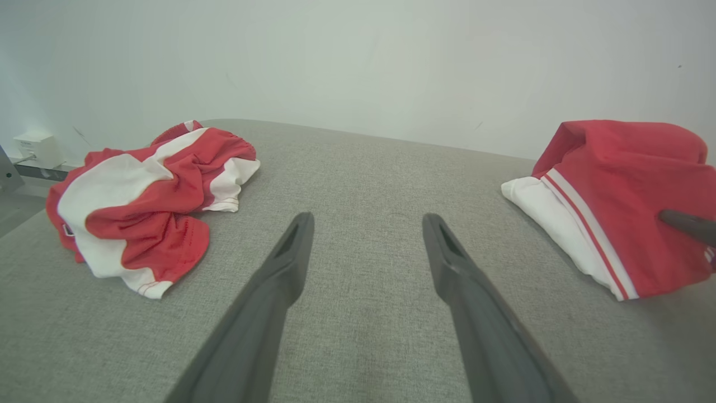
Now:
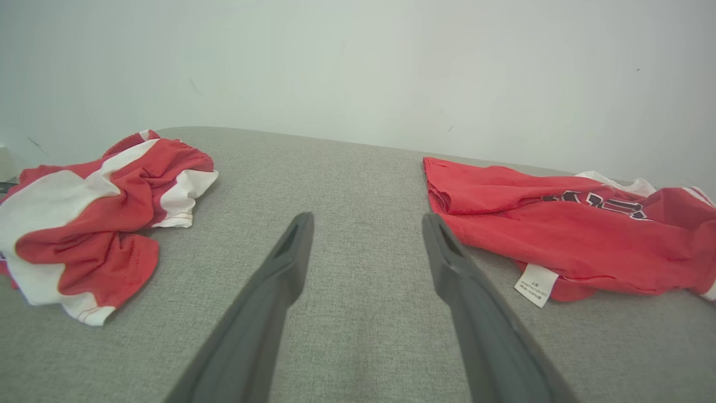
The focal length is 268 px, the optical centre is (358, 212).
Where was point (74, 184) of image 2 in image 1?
[135, 167]
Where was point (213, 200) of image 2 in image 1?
[256, 187]
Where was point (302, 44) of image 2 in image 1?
[334, 39]
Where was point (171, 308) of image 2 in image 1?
[222, 285]
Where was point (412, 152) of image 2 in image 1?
[442, 147]
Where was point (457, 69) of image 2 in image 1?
[490, 64]
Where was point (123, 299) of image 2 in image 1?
[179, 275]
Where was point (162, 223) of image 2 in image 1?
[211, 206]
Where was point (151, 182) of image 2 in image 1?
[202, 168]
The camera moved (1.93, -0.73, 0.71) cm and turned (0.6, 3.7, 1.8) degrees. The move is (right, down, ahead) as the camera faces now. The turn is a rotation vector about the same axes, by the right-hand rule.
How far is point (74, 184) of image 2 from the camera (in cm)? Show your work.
Same point in image 1: (135, 167)
Lens distortion: too large to triangulate
Estimated depth ≈ 18.7 cm
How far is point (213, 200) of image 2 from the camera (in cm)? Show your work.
Same point in image 1: (256, 187)
Lens distortion: small
Without the rotation = (256, 187) rotated by (-0.6, -3.7, -1.8) degrees = (235, 193)
Shift in x = 235 - 213 = 22 px
Pixels from centre = 235 - 358 = -123 px
Depth = (focal length × move right - pixels from centre × move ahead) / shift = (268 × 1.93 - (-123) × 0.71) / 22 = (517.24 - (-87.33)) / 22 = 604.57 / 22 = 27.5 cm
